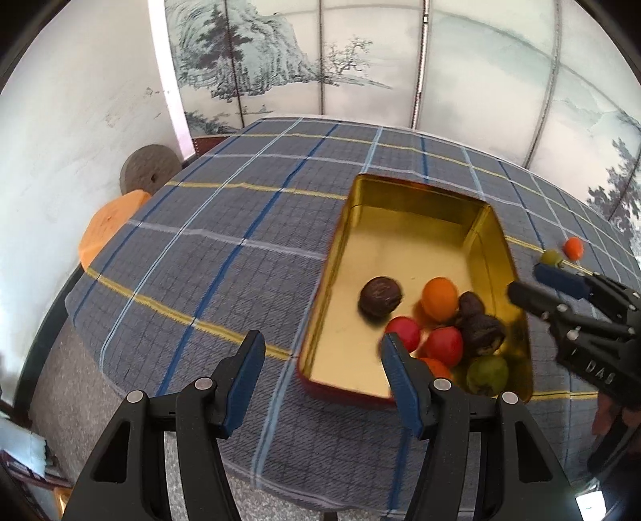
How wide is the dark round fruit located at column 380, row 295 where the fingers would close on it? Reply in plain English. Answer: Width-wise, the dark round fruit located at column 380, row 295 comes in at 3.3 centimeters.
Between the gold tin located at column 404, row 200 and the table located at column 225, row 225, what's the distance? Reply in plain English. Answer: The direct distance between the gold tin located at column 404, row 200 and the table located at column 225, row 225 works out to 22.6 centimeters.
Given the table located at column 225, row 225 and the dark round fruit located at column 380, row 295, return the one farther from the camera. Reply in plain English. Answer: Between the table located at column 225, row 225 and the dark round fruit located at column 380, row 295, the greater distance from the camera belongs to the table.
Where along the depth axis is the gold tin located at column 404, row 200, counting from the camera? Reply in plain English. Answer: The range from the camera to the gold tin located at column 404, row 200 is 28.2 centimeters.
